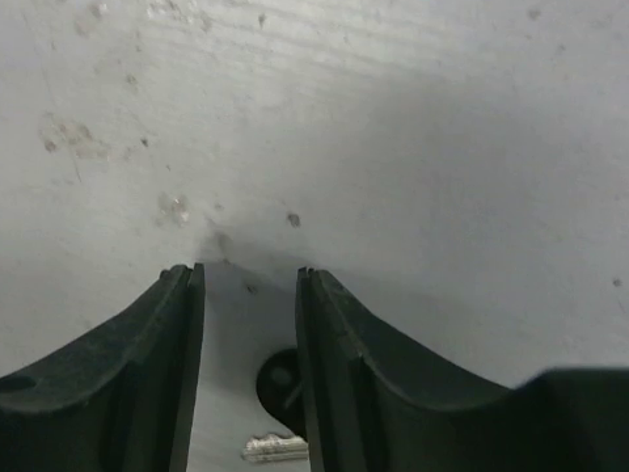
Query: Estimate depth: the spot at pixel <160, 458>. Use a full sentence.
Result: The depth at the spot at pixel <160, 458> is 3.7 in.
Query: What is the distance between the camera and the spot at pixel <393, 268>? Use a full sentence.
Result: Measured from the camera, the spot at pixel <393, 268> is 6.0 in away.
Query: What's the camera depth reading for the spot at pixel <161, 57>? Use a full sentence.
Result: Measured from the camera, the spot at pixel <161, 57> is 5.7 in away.
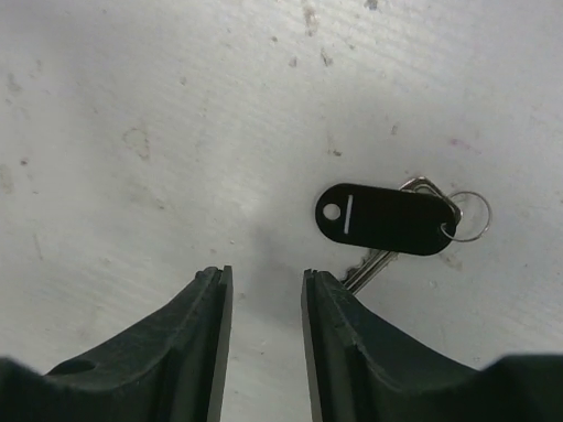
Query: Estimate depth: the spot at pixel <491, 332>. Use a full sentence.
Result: The depth at the spot at pixel <491, 332> is 7.0 in.
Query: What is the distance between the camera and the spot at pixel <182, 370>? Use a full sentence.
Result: Measured from the camera, the spot at pixel <182, 370> is 3.2 in away.
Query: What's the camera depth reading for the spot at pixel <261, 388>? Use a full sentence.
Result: Measured from the camera, the spot at pixel <261, 388> is 7.7 in away.
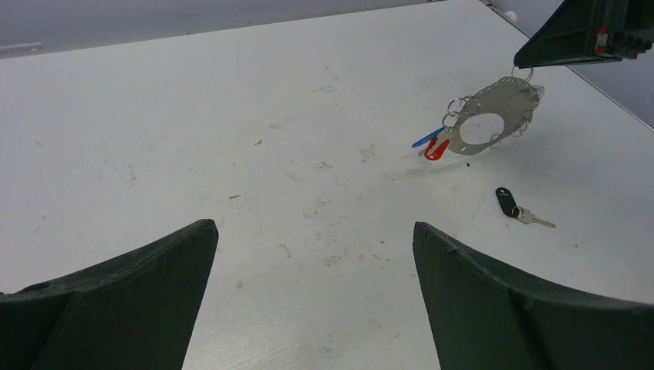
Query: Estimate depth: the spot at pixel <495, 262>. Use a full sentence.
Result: The depth at the spot at pixel <495, 262> is 3.8 in.
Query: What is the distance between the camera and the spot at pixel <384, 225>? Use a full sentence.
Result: Measured from the camera, the spot at pixel <384, 225> is 16.0 in away.
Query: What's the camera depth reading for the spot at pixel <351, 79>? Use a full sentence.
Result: Measured from the camera, the spot at pixel <351, 79> is 22.2 in away.
